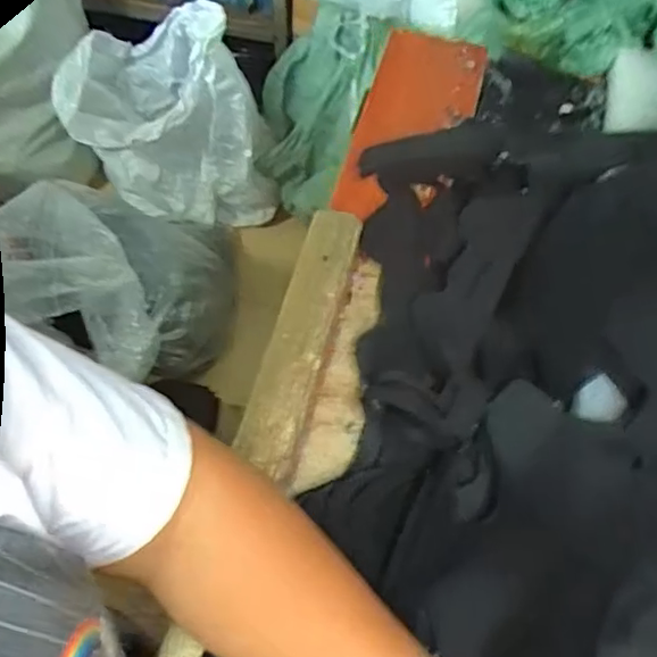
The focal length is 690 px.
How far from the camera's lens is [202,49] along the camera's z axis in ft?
4.064

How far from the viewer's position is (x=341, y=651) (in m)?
0.377

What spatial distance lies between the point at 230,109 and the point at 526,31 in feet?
2.369

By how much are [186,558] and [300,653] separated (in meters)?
0.080

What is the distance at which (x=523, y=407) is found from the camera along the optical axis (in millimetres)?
491

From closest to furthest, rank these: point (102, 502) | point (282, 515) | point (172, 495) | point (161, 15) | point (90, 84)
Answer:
1. point (102, 502)
2. point (172, 495)
3. point (282, 515)
4. point (161, 15)
5. point (90, 84)

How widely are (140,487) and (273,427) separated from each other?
15.6 centimetres

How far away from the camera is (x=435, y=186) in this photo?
0.644m

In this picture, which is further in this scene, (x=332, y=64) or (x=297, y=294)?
(x=332, y=64)

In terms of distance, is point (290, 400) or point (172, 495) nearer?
point (172, 495)

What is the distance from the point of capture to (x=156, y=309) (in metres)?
1.460

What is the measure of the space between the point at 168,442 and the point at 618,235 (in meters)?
0.446

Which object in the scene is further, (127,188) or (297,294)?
(127,188)

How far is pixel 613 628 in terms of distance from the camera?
42.8 centimetres

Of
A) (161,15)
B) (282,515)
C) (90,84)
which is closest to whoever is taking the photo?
(282,515)

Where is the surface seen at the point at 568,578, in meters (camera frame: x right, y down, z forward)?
(0.155, 0.160, 0.448)

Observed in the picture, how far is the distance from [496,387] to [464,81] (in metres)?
0.374

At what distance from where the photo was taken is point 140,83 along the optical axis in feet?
4.916

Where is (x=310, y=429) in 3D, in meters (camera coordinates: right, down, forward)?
(-0.013, 0.077, 0.531)

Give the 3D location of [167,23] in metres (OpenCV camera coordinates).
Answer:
(-0.313, -0.594, 1.344)

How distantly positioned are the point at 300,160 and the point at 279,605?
1.310 m

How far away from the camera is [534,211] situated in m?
0.621

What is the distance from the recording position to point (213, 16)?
128.2 cm
